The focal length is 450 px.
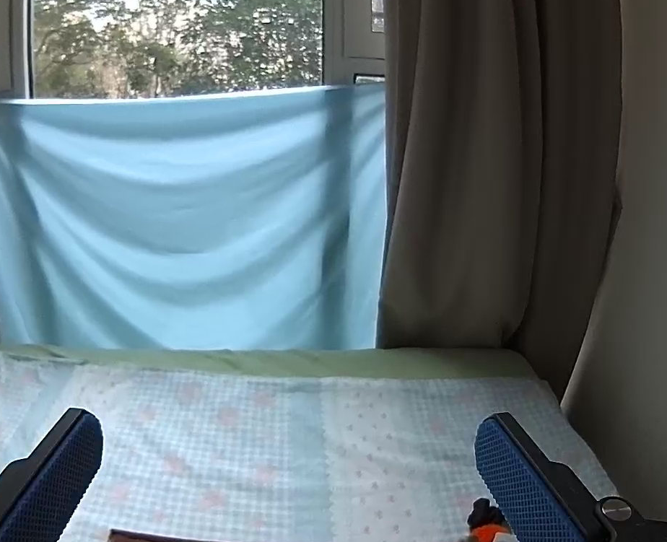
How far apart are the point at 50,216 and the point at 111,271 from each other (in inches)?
9.98

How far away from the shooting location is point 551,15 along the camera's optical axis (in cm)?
80.0

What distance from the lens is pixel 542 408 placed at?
2.855 feet

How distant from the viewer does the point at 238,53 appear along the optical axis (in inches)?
40.78

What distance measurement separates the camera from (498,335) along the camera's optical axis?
1.08m

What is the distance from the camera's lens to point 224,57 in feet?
3.40

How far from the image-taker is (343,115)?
3.563 feet

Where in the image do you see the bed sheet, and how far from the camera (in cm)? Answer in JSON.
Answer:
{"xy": [255, 424], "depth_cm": 82.8}

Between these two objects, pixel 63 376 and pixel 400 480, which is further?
pixel 63 376

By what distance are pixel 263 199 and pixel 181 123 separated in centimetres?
29.5

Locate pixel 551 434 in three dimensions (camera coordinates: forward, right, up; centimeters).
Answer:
(79.6, 45.7, -32.9)

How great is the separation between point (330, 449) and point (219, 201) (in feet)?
2.26

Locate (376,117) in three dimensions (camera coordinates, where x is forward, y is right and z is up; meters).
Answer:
(1.097, 0.115, 0.393)

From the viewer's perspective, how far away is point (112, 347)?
1.27 m

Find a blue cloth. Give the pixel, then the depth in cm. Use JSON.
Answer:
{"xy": [176, 221], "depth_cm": 113.5}

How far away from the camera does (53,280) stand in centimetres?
116.7

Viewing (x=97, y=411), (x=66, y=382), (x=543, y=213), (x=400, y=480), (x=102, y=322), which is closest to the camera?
(x=400, y=480)

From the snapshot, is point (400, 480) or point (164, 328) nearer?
point (400, 480)

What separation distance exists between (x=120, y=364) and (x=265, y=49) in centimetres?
86.9
